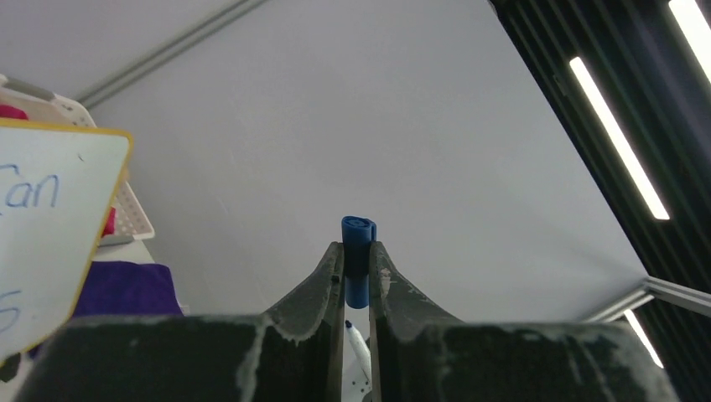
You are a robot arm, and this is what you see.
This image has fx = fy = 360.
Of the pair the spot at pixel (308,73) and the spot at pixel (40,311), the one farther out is the spot at pixel (308,73).
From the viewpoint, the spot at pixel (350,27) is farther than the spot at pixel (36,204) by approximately 18.7 inches.
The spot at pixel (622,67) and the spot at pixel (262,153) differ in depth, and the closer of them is the spot at pixel (262,153).
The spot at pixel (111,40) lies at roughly 28.1 inches from the camera.
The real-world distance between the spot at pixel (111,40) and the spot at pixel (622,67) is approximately 95.4 inches.
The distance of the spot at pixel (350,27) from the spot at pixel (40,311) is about 29.3 inches.
